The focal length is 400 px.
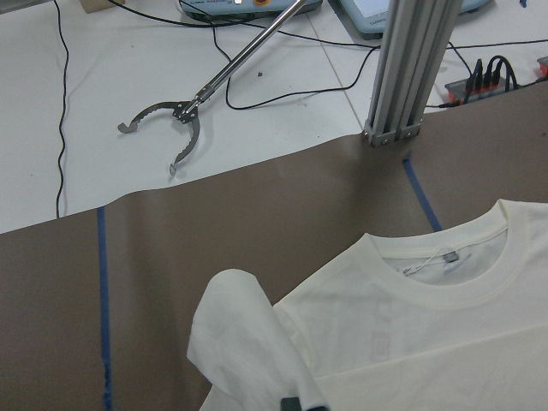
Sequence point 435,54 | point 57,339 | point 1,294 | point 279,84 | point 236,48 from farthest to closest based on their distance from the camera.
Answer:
1. point 236,48
2. point 279,84
3. point 1,294
4. point 57,339
5. point 435,54

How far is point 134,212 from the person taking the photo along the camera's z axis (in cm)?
51.8

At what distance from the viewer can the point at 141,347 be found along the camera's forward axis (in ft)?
1.434

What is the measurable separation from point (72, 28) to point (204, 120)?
0.438 m

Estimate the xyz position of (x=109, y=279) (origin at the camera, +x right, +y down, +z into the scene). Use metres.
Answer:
(-0.199, 0.086, 0.479)

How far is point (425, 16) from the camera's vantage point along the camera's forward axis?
0.376m

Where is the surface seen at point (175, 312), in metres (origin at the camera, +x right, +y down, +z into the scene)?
(-0.112, 0.119, 0.452)

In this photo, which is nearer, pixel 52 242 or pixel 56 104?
pixel 52 242

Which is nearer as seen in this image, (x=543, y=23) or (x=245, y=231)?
(x=245, y=231)

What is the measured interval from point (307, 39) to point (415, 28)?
17.64 inches

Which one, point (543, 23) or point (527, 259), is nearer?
point (527, 259)

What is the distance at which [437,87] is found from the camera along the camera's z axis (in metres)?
0.703

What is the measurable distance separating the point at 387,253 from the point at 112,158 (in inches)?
19.62

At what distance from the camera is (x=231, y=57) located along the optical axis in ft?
2.606

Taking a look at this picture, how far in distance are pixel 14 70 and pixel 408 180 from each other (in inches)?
32.72

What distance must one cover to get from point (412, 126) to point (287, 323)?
0.958ft

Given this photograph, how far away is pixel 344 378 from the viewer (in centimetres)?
40.2

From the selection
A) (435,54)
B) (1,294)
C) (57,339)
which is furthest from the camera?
(1,294)

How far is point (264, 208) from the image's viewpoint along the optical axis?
505 millimetres

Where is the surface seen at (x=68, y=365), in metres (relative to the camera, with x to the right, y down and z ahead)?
(-0.225, 0.173, 0.436)

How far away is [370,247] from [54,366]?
37.7 cm

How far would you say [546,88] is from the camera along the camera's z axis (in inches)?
21.71

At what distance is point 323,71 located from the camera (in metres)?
0.751
